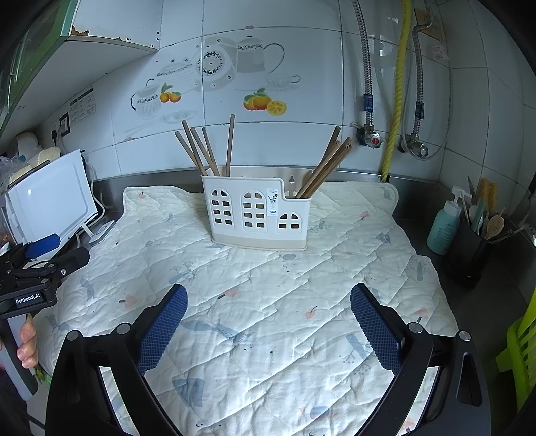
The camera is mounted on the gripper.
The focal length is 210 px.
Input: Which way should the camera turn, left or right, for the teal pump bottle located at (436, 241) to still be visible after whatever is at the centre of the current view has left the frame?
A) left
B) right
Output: B
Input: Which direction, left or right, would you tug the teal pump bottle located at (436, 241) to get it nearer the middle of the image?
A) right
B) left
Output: B
